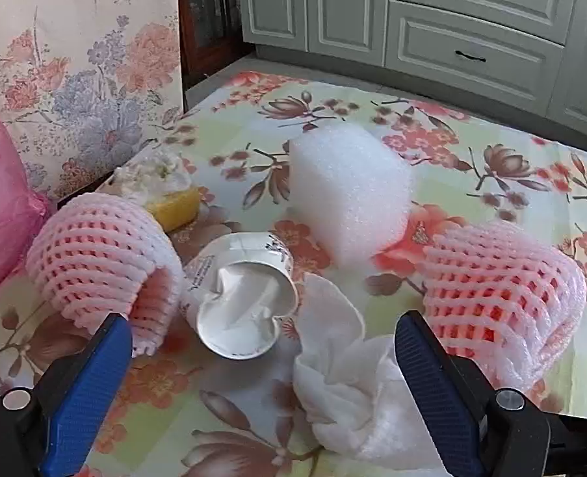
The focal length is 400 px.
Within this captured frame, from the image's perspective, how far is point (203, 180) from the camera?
316 mm

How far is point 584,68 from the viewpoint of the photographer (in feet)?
3.672

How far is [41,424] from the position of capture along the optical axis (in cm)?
6.4

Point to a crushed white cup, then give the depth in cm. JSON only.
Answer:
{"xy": [242, 301], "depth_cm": 18.8}

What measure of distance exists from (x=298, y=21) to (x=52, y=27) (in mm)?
1478

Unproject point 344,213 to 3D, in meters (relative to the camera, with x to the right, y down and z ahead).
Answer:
(0.028, -0.014, 0.223)

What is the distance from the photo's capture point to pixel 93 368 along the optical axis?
8.4 centimetres

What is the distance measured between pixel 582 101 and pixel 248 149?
1.525m

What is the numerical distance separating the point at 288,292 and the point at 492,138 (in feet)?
0.910

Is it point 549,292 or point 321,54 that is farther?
point 321,54

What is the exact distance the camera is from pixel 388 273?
9.75 inches

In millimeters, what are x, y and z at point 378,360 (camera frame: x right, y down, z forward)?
(35, 50, 156)

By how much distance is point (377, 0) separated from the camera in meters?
1.406

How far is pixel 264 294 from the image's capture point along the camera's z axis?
192 millimetres

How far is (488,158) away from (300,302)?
23.6 centimetres

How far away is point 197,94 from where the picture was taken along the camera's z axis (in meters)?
1.738

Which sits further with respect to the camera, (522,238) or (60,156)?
(60,156)

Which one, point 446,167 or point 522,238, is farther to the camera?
point 446,167
